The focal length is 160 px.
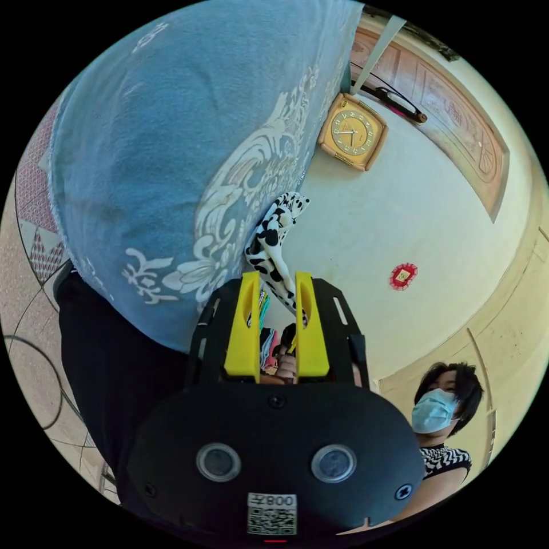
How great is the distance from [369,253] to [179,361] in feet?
4.131

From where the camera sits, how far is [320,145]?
2.114 ft

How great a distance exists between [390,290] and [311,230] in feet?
2.934

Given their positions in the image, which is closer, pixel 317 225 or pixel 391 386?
pixel 317 225

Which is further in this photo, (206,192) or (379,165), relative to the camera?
(379,165)

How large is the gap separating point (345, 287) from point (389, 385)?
8.401 feet

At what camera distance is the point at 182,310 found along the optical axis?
125 mm

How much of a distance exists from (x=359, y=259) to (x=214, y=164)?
1254mm

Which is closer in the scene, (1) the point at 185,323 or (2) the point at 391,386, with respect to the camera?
(1) the point at 185,323

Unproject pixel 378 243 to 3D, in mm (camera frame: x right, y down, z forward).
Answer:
(731, -269, 1019)

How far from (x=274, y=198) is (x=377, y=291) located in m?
1.337

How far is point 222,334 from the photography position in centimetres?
7.7

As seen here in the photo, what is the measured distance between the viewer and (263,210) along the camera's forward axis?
23.9cm

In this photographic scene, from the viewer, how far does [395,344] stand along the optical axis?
5.490ft

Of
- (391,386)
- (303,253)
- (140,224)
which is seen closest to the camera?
(140,224)

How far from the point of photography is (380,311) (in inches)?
55.14

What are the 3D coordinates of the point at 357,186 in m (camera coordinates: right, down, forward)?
(0.493, -0.585, 0.826)

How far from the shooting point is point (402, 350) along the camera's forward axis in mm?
1740

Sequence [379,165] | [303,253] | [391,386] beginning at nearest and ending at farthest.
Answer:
[379,165] < [303,253] < [391,386]

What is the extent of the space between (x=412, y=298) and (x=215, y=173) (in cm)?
176.7

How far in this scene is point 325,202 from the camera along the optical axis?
937 millimetres

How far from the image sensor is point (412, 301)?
1237 millimetres

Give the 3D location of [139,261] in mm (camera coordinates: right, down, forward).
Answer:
(-87, -13, 79)
